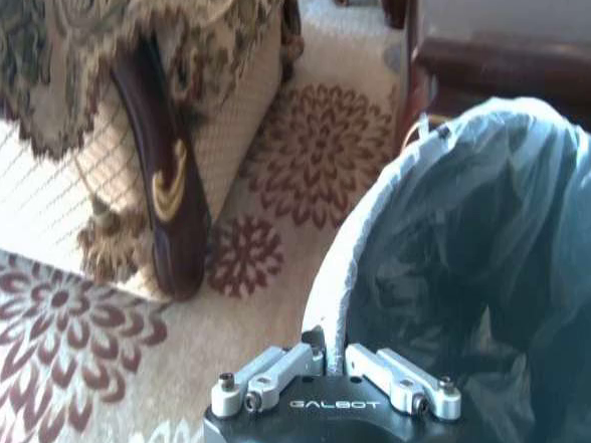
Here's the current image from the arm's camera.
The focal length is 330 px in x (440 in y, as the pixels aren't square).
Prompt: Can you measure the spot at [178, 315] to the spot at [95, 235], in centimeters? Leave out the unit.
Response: 35.9

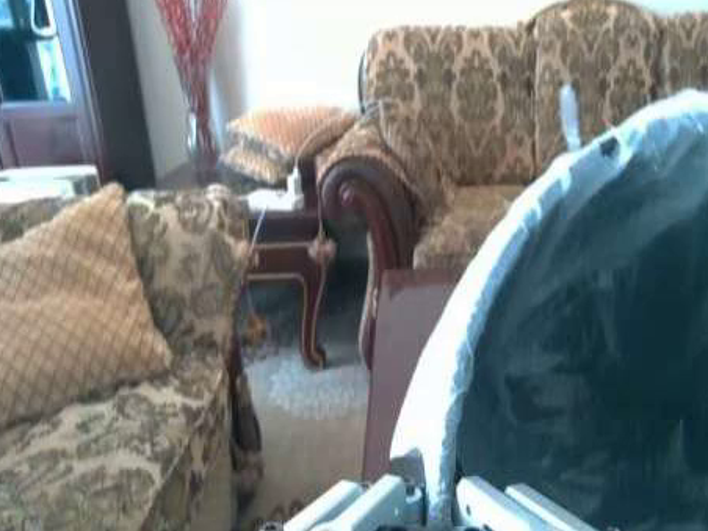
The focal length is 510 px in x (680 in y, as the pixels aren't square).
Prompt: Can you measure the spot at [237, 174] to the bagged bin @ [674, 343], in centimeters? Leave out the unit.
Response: 219.5

